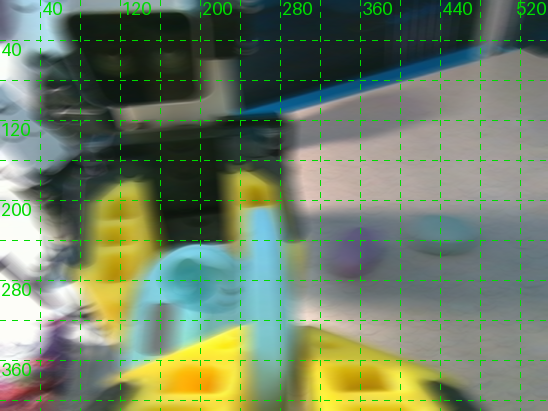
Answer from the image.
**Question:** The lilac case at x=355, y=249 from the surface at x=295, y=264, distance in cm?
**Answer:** 26.7 centimetres.

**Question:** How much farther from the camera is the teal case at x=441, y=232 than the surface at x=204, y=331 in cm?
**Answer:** 27.2 centimetres.

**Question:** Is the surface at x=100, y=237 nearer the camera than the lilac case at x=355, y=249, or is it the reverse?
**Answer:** The surface at x=100, y=237.

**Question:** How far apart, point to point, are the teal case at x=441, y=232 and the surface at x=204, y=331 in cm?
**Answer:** 33.7 centimetres.

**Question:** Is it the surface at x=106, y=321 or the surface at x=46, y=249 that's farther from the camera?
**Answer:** The surface at x=46, y=249.

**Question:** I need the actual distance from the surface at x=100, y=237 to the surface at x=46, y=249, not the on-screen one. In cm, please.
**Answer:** 47.9 centimetres.

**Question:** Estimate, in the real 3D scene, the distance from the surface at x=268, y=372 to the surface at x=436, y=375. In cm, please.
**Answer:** 3.2 centimetres.

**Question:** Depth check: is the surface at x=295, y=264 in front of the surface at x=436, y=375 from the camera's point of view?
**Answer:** No.

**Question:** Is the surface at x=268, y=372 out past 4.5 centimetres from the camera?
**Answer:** Yes.

